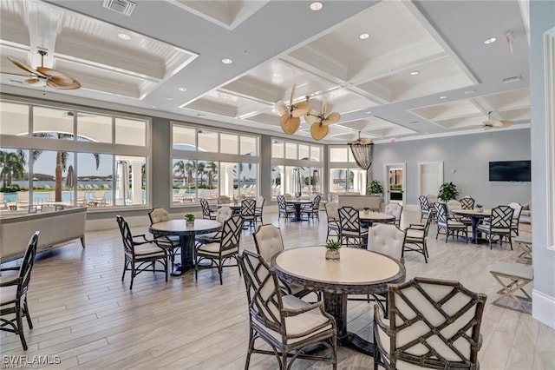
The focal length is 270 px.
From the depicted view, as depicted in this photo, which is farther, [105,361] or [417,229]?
[417,229]

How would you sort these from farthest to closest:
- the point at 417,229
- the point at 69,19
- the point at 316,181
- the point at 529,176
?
the point at 316,181 → the point at 529,176 → the point at 417,229 → the point at 69,19

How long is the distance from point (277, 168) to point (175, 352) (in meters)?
11.1

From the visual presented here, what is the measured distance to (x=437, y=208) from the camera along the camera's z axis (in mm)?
7105

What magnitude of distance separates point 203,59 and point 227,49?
0.65 m

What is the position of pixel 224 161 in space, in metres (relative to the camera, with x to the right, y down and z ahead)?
(-2.23, -1.00, 11.14)

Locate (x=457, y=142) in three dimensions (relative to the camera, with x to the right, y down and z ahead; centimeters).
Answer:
(817, -195, 1209)

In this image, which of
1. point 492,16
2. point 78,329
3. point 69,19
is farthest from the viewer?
point 69,19

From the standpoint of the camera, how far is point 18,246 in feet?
14.5

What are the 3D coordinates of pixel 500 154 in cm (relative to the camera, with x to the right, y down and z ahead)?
(913, -126, 1089)

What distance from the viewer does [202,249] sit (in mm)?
4211

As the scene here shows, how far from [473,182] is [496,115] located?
344cm

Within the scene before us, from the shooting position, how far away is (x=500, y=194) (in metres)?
10.9

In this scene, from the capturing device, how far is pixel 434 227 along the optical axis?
353 inches

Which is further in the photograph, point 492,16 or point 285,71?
point 285,71

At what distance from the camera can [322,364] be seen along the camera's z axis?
2.26 meters

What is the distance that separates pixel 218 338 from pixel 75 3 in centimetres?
443

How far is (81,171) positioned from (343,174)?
1222 centimetres

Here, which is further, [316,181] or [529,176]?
[316,181]

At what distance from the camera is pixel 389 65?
17.6 feet

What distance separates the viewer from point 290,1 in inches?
130

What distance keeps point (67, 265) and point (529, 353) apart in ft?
21.4

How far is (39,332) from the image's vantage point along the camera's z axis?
2.69 metres
